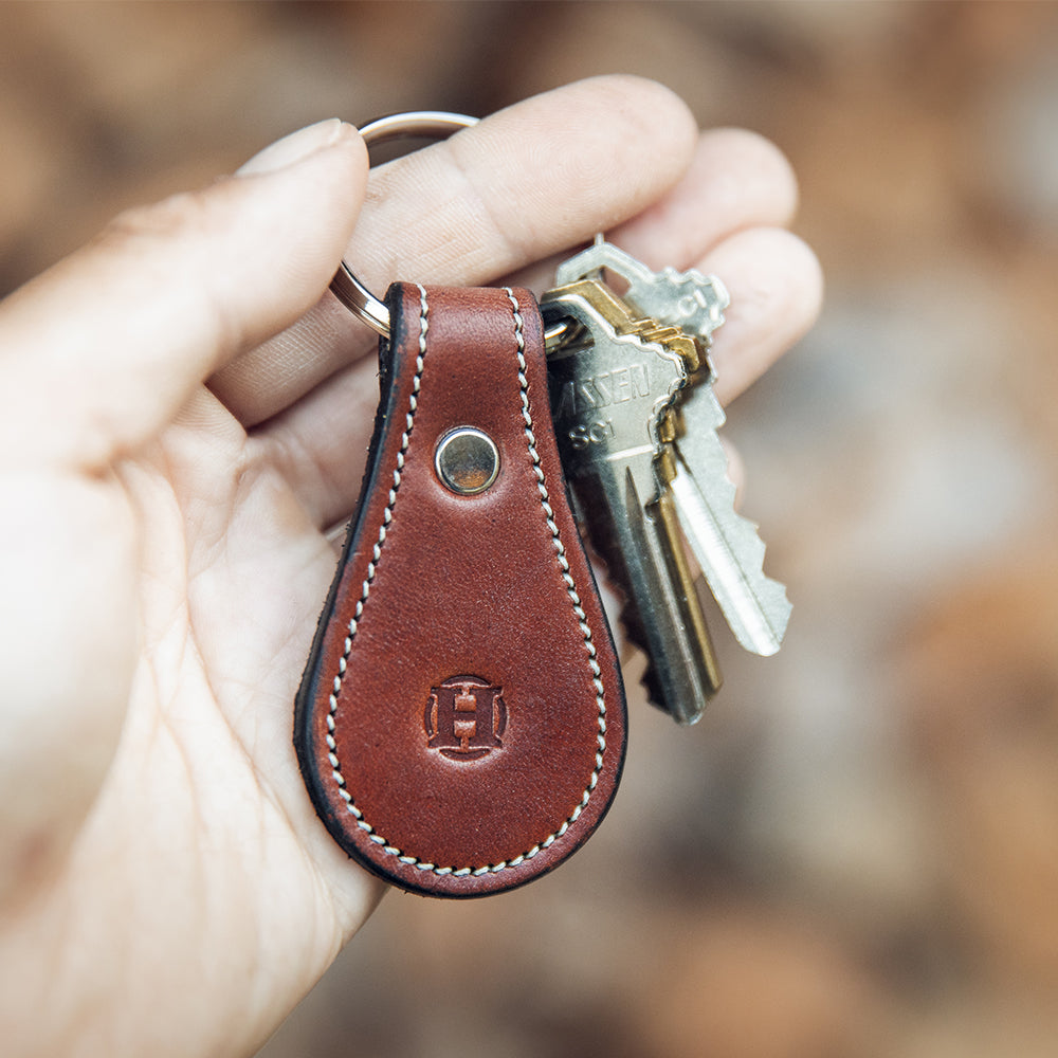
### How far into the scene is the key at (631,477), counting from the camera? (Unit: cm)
Approx. 19.2 centimetres.

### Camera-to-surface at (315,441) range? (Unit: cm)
Approx. 20.8 centimetres.

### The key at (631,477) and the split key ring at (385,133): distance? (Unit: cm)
Approx. 5.8 centimetres.

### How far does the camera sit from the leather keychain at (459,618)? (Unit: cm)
Approx. 18.2 centimetres.

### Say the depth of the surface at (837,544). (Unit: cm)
Approx. 24.6 centimetres.

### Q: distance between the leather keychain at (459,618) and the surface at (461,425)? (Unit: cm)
Approx. 2.4 centimetres.

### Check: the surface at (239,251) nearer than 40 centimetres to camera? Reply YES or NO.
YES.

